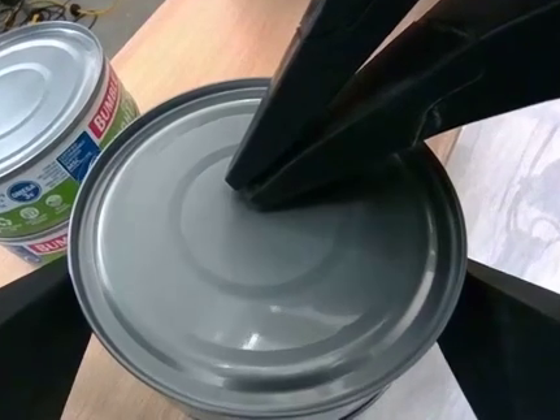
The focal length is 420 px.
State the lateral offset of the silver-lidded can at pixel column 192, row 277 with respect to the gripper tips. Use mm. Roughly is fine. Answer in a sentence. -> The side-to-side move that centers the gripper on the silver-lidded can at pixel column 192, row 277 is 16 millimetres to the left.
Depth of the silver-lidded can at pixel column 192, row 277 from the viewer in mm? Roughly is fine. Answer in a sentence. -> Relative to the camera, the silver-lidded can at pixel column 192, row 277 sits at a depth of 94 millimetres.
